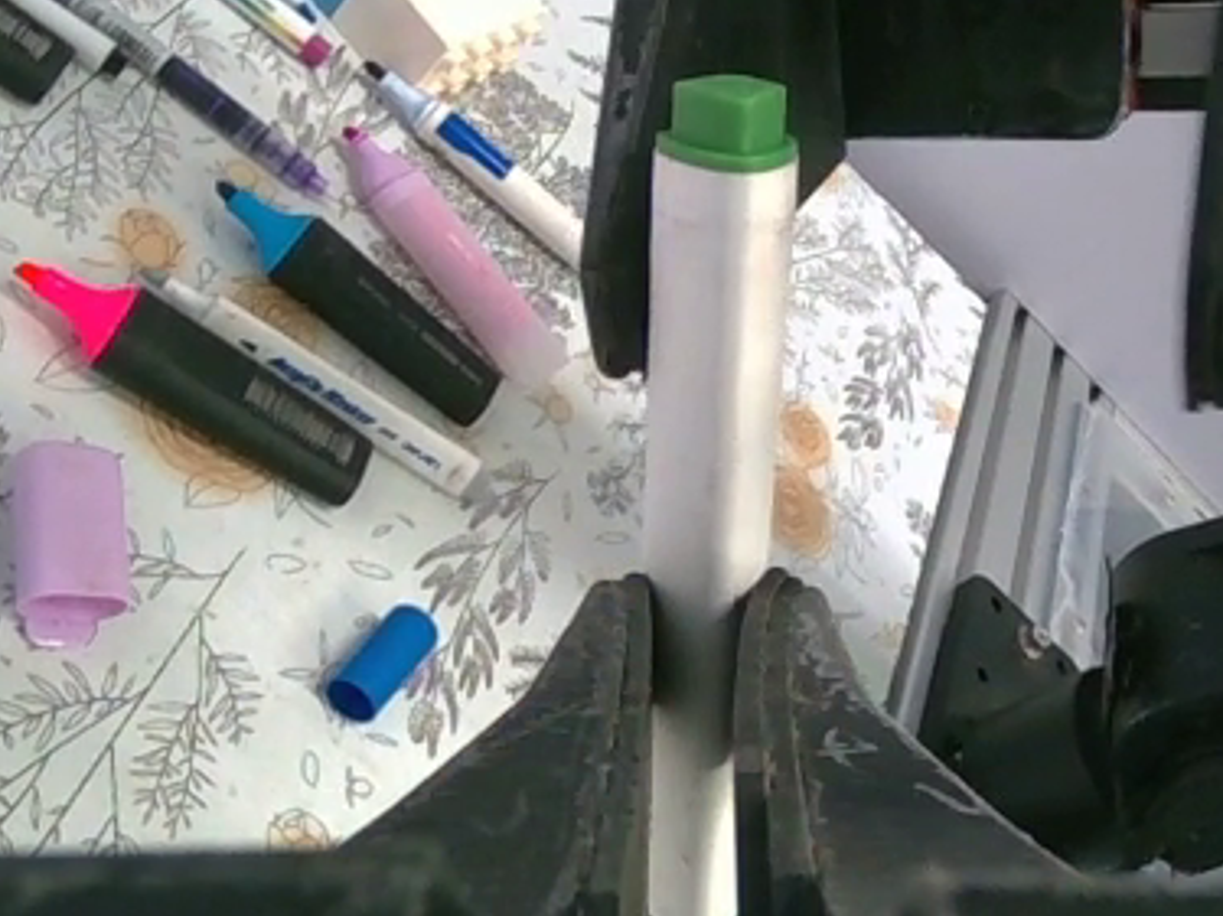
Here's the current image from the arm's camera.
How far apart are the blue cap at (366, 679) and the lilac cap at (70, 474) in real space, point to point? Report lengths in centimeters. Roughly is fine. 8 centimeters.
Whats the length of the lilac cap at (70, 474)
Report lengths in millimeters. 47 millimeters.
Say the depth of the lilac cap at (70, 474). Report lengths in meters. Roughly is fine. 0.32 meters.
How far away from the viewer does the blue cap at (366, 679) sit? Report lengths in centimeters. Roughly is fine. 35 centimeters.
